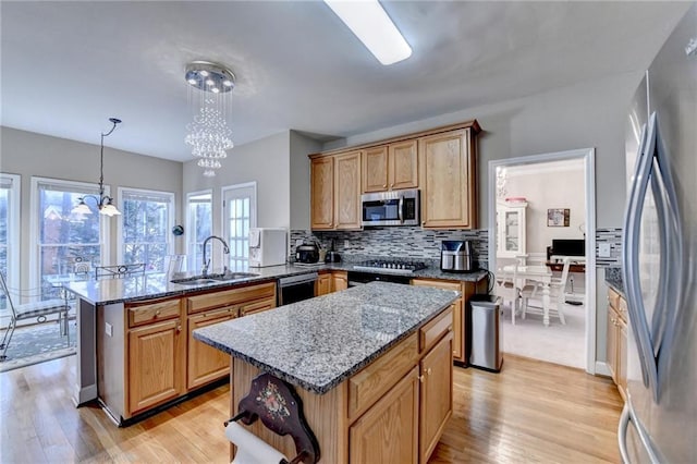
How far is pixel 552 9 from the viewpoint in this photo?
190 centimetres

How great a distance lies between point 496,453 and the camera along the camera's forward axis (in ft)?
5.93

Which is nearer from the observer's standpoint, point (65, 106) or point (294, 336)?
point (294, 336)

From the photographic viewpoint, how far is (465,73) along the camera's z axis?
8.73 ft

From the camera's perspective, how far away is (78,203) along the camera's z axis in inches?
178

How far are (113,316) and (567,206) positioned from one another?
307 inches

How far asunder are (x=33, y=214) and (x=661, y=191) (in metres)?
6.15

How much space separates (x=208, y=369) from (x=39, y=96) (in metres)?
3.22

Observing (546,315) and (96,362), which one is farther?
(546,315)

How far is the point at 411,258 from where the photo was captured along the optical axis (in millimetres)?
3871

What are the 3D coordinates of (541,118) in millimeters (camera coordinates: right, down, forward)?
(1917, -1129, 3031)

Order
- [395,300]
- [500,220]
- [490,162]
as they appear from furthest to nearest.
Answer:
[500,220] > [490,162] > [395,300]

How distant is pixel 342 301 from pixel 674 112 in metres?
1.53

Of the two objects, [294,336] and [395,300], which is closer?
[294,336]

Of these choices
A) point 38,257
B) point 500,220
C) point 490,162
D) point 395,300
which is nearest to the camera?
point 395,300

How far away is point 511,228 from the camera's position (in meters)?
7.09

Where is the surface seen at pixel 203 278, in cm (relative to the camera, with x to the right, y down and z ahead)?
(-140, 45, 295)

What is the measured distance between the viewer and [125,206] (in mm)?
5133

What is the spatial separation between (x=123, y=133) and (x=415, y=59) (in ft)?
13.4

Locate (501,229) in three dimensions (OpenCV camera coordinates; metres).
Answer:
(3.54, -0.06, 7.07)

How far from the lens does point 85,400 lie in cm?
232

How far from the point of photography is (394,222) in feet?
11.7

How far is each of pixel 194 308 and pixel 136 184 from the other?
3.95 m
